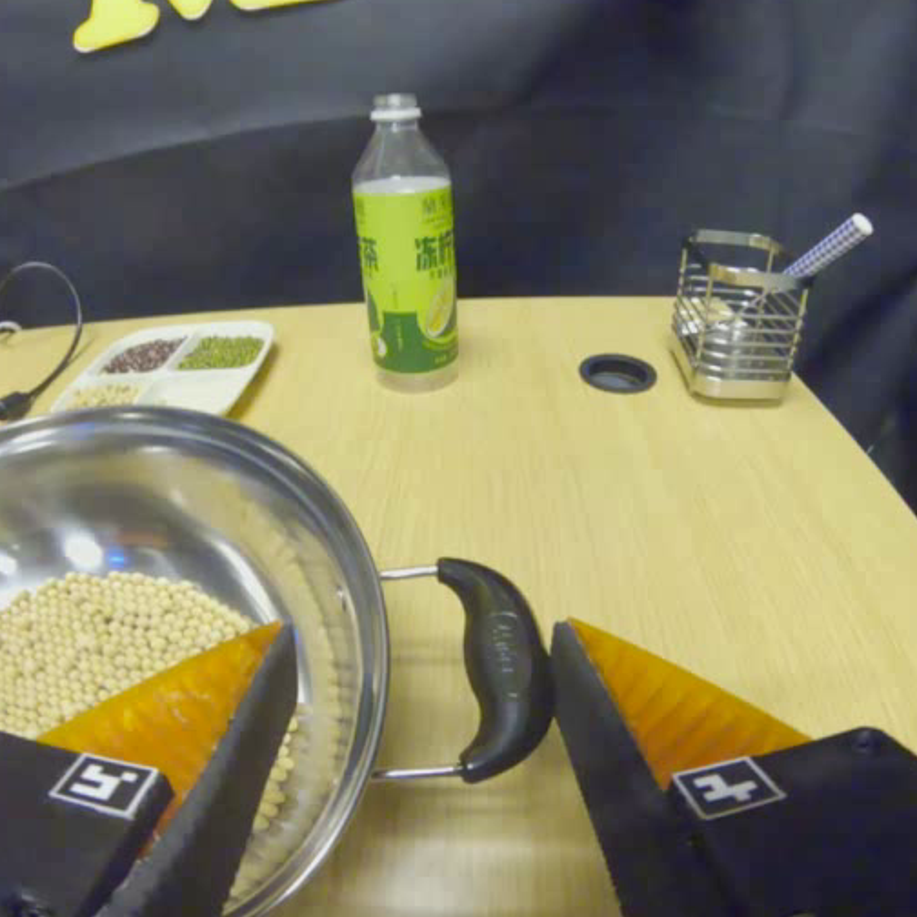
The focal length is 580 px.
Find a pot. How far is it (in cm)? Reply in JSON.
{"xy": [135, 490], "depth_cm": 24.6}
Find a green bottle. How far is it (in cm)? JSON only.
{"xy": [403, 193], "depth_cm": 32.6}
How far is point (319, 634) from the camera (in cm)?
18.5
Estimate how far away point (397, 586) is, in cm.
25.0
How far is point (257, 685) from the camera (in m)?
0.11
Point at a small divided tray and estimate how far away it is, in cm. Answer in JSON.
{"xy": [208, 384], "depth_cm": 40.1}
